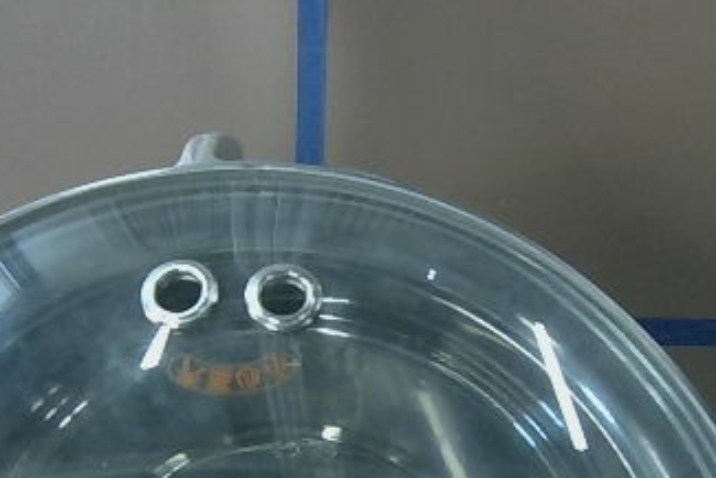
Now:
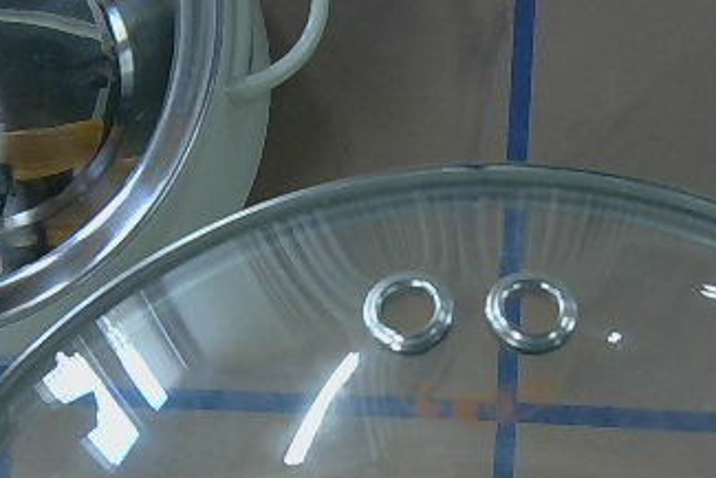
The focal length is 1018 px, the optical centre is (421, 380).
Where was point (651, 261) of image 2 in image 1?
out of view
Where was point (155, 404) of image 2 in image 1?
out of view
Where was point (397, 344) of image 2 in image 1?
out of view
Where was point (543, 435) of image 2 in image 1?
out of view
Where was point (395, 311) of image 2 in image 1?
out of view
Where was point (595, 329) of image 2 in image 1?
out of view
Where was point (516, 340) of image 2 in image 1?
out of view
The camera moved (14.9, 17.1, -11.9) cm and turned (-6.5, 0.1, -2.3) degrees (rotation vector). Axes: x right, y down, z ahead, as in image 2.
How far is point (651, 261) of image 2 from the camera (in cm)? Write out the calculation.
In image 1: out of view, so can't triangulate
Depth by eye ≈ 22.4 cm
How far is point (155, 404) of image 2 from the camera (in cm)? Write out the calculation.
In image 1: out of view, so can't triangulate
Depth by eye ≈ 22.9 cm
